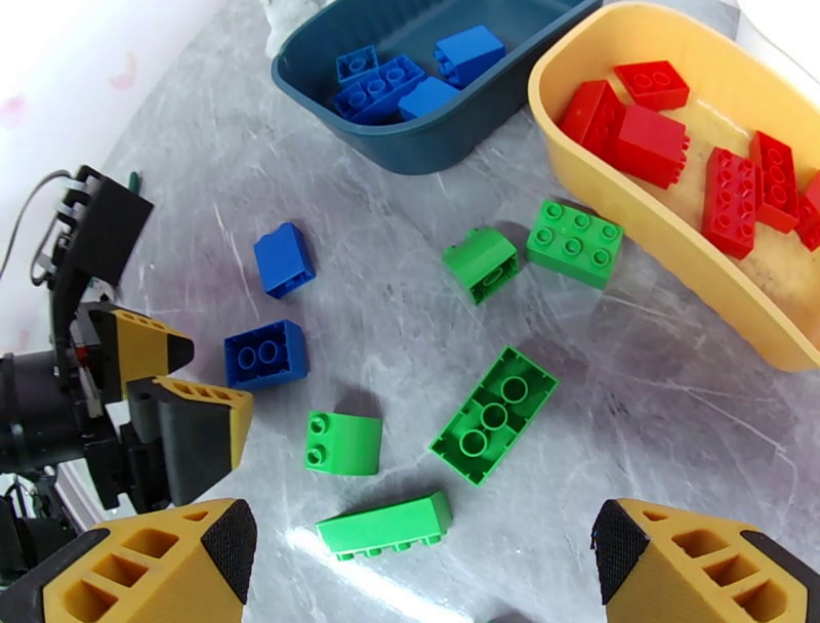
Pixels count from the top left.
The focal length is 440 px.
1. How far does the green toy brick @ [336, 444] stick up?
3.3 centimeters
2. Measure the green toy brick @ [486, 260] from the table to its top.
3.2 centimeters
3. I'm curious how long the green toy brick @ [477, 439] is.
6.4 centimeters
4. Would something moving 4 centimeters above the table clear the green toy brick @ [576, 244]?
yes
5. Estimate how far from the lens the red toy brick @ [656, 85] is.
22.3 centimeters
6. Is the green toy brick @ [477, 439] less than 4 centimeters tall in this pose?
yes
